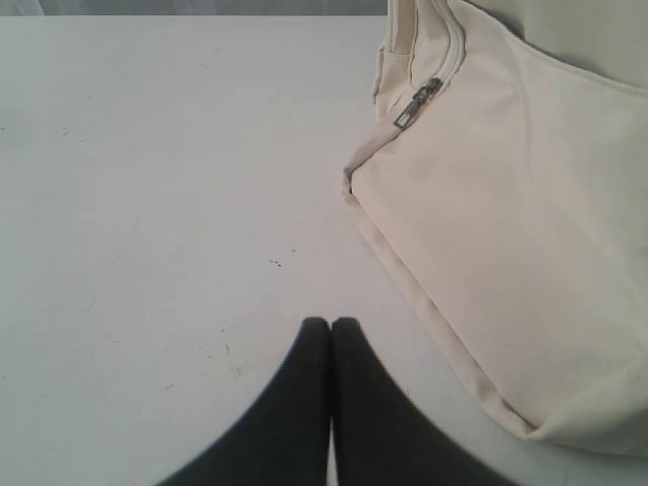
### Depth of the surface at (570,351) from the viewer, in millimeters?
Maybe 208 mm.

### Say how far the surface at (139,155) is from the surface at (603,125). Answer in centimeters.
roughly 33.8 cm

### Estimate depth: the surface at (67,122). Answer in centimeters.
44.8 cm from the camera.

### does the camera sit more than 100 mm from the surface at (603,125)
Yes.

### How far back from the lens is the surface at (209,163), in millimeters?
Depth: 397 mm.

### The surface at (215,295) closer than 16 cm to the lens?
No.

